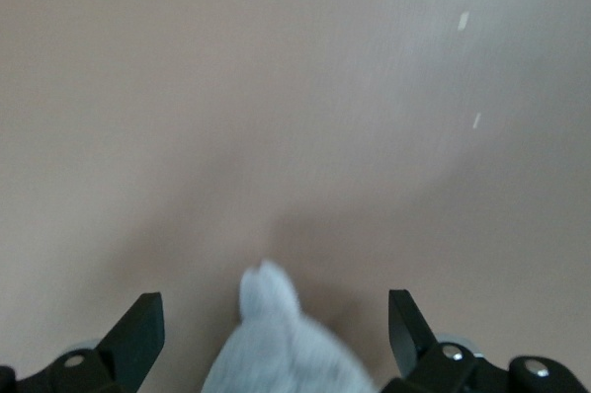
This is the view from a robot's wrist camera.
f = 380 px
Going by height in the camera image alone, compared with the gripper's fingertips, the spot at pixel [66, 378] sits lower.
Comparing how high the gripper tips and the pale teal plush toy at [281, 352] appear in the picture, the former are higher.
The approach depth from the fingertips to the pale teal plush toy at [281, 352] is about 0.6 centimetres.
